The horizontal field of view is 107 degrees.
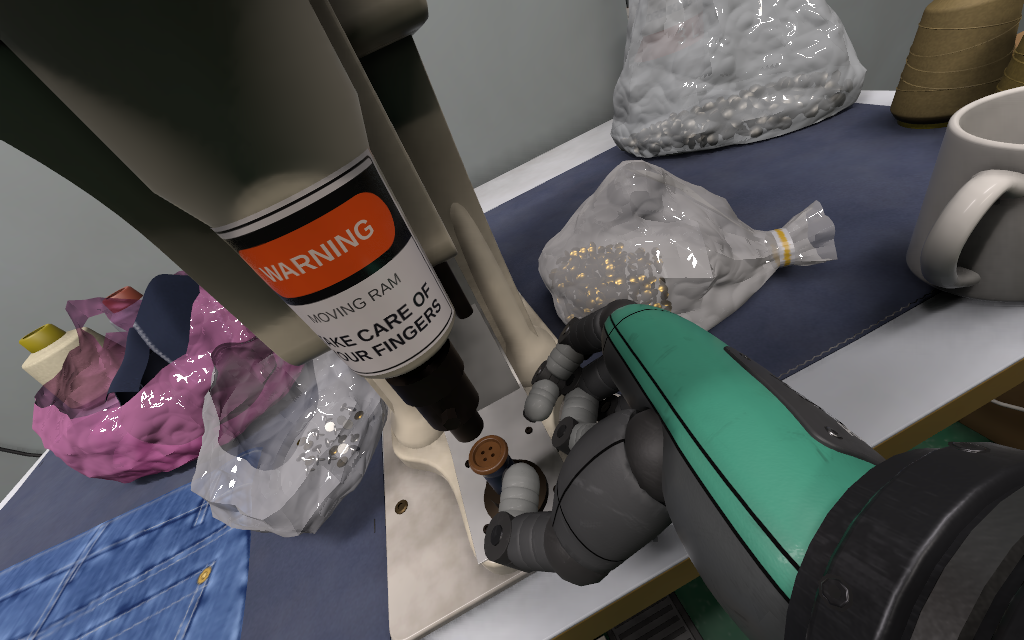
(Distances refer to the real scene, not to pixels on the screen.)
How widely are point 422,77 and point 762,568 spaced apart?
0.667ft

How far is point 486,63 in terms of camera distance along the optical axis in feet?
2.237

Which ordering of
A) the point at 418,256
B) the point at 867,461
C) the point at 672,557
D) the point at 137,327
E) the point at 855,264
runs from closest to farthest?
the point at 867,461 < the point at 418,256 < the point at 672,557 < the point at 855,264 < the point at 137,327

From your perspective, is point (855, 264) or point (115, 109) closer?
point (115, 109)

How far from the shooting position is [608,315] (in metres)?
0.140

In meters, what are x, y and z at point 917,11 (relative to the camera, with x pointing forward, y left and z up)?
(0.912, -0.969, 0.737)

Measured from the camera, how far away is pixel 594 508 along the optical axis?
0.096 metres

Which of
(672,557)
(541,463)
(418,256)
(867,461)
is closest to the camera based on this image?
(867,461)

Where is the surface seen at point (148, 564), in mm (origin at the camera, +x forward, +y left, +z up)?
(305, 290, -195)

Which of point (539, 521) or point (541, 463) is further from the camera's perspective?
point (541, 463)

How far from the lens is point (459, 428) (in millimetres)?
168

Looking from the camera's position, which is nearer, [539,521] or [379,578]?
[539,521]

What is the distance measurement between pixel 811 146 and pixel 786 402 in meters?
0.492

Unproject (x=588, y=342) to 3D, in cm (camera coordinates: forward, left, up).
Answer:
(16.0, -3.2, -0.9)

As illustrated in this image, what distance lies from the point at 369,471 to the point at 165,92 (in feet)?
0.938

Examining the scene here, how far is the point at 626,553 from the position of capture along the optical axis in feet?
0.330

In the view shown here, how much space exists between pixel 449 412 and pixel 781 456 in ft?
0.366

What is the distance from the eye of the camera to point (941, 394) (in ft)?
0.662

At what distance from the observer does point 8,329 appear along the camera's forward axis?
650mm

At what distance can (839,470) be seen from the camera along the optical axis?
0.067m

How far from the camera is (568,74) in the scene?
2.408 ft

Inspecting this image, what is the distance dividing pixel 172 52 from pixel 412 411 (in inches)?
9.12

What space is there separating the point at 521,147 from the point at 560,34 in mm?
200
